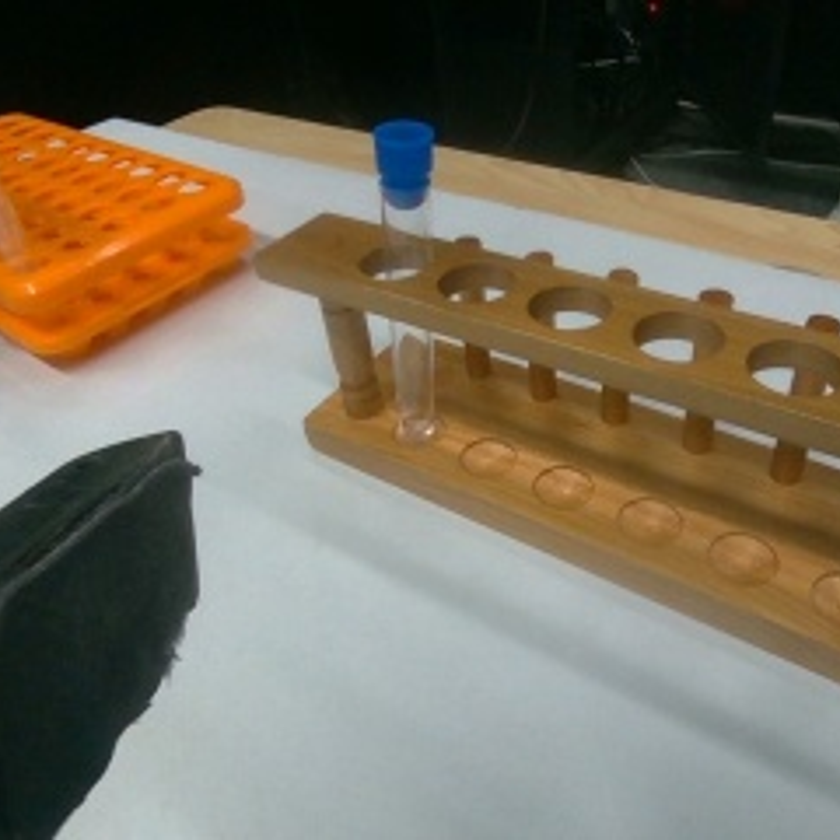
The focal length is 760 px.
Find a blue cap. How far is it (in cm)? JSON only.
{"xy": [400, 138], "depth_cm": 20.1}
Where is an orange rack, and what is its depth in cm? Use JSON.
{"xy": [134, 236], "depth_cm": 34.8}
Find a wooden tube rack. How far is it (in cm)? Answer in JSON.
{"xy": [628, 369], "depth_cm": 18.5}
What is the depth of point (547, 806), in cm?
18.9
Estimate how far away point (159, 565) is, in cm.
7.7
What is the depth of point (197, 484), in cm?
28.9
